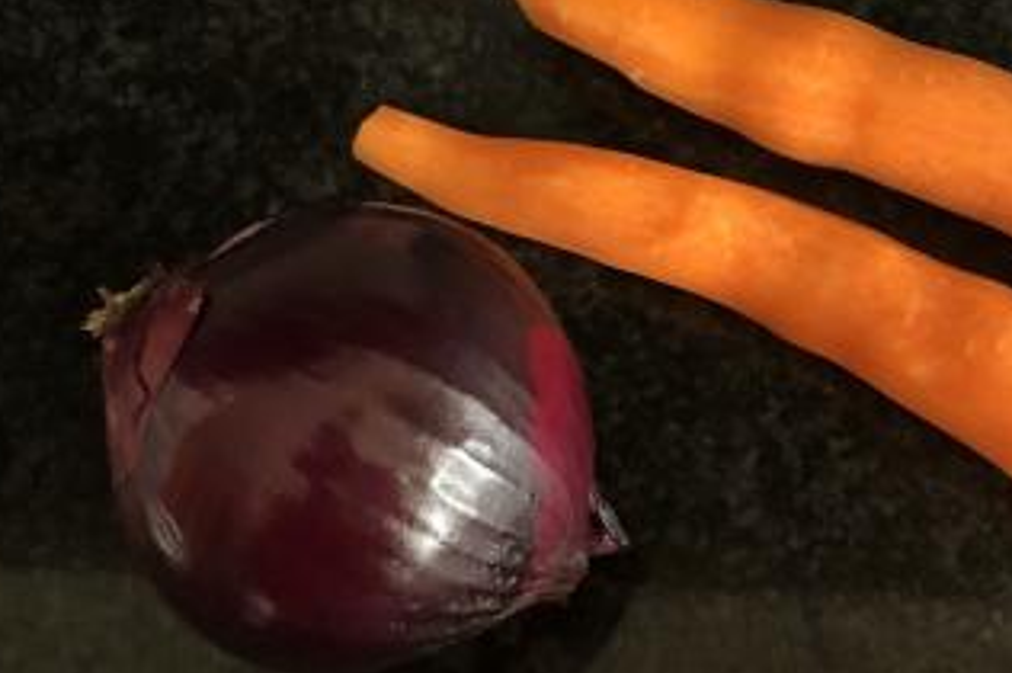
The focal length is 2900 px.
Q1. How far is the surface at (75, 152) to the red onion seen at (350, 437), in cm? Answer in JSON.
A1. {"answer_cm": 10.8}

Q2. how far away is the red onion from the camera in this shot
I need it in cm. Answer in JSON.
A2. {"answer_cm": 40.9}

Q3. Which of these two is further from the camera: the surface at (453, 479), the surface at (840, 184)? Answer in JSON.
A3. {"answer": "surface at (840, 184)"}

Q4. Say the depth of the surface at (75, 152). I need it in cm. Answer in JSON.
A4. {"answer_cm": 48.8}

Q5. Compute the norm of the vector from the surface at (453, 479) to the surface at (840, 184). I need it in cm. Answer in JSON.
A5. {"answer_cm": 9.5}

Q6. What's the camera depth reading for the surface at (385, 152), in cm? Answer in JSON.
A6. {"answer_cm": 47.5}

